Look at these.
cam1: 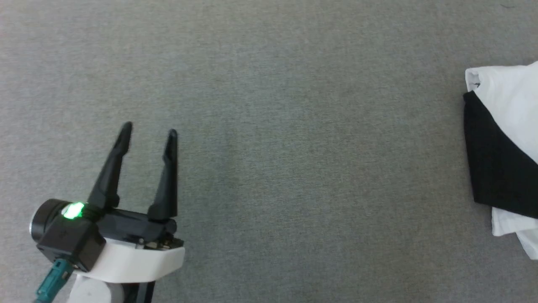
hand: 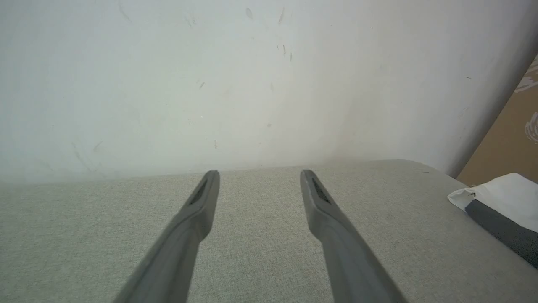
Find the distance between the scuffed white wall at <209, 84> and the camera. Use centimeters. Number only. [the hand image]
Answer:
40.9
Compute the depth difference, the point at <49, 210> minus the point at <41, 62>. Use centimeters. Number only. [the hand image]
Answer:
-7.5
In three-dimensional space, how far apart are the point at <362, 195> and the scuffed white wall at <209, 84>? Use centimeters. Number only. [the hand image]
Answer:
34.2
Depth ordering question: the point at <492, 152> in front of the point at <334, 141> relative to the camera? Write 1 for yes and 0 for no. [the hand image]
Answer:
0
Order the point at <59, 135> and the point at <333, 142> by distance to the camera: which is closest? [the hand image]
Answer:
point at <59, 135>
